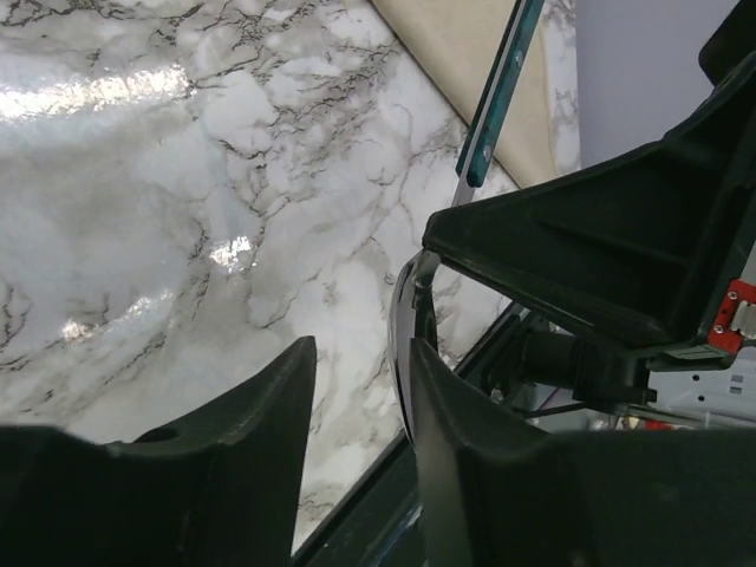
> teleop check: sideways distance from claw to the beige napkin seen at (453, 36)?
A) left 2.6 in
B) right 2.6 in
B) right 2.6 in
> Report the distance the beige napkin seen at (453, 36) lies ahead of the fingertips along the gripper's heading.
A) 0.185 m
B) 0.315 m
B) 0.315 m
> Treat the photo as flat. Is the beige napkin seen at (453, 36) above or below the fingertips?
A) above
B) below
A) above
